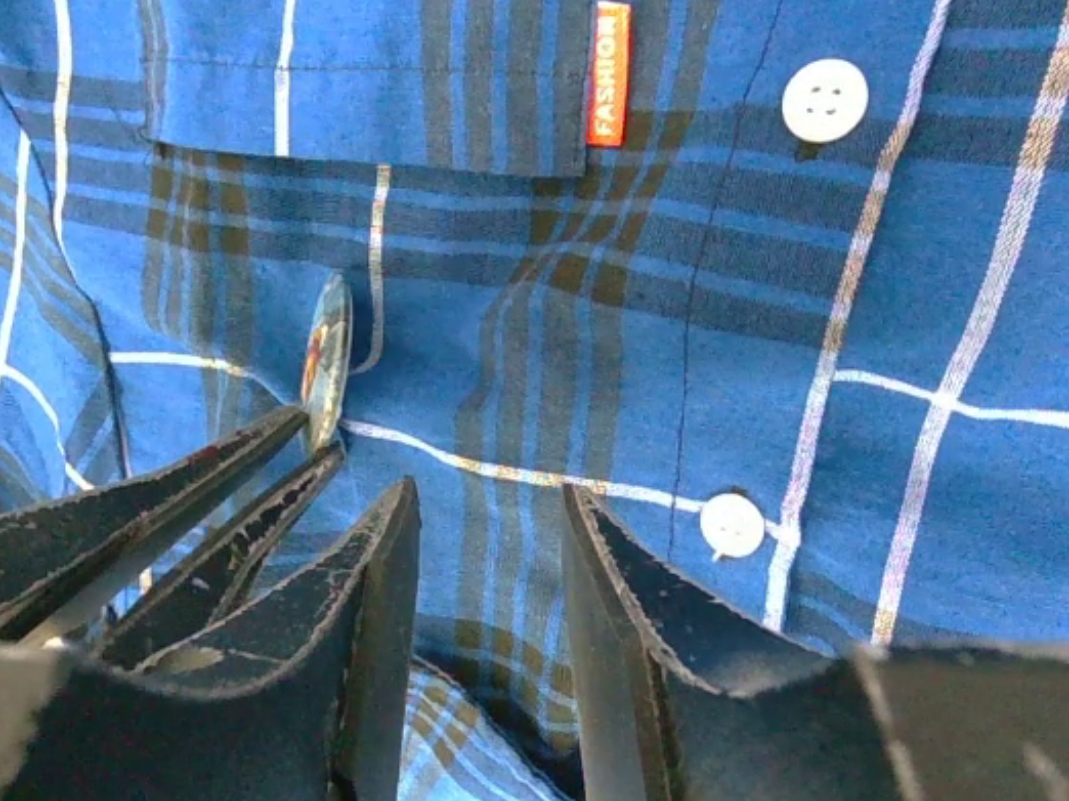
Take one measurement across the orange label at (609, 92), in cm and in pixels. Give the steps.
Actual size ≈ 2.6 cm
Opposite edges: (606, 147), (615, 2)
Size in pixels = √((615 − 606)² + (147 − 2)²) = 145 px
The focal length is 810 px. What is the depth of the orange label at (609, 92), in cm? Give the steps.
Depth = focal length × actual size ÷ size in pixels = 810 × 2.6 ÷ 145 = 14.5 cm
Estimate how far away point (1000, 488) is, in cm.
14.5
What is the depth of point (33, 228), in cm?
22.5
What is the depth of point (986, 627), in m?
0.146
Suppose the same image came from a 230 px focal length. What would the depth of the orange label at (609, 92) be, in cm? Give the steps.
Depth = focal length × actual size ÷ size in pixels = 230 × 2.6 ÷ 145 = 4.1 cm
